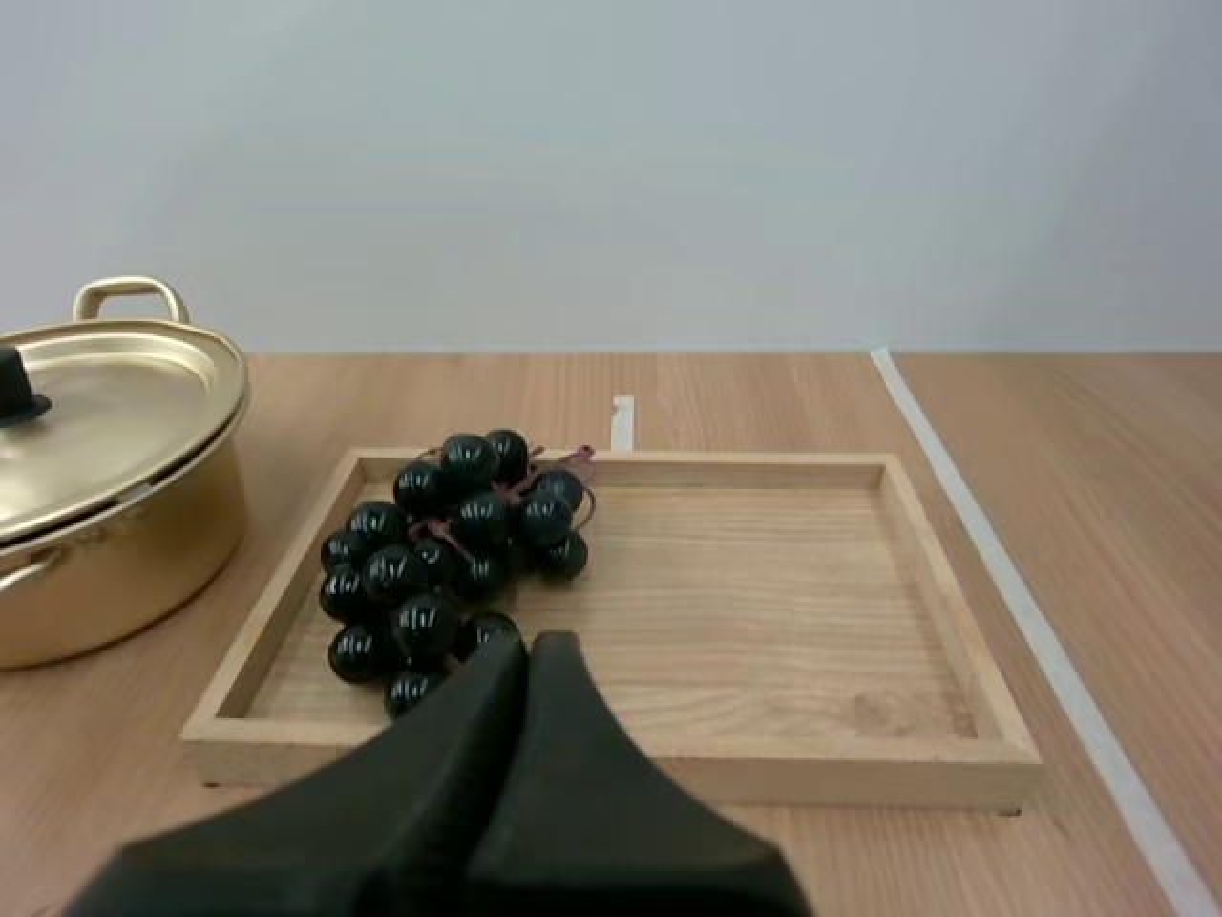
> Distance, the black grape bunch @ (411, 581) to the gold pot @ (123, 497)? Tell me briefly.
About 106 millimeters, straight-line.
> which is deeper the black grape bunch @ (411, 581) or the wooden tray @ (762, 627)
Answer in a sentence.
The more distant is the wooden tray.
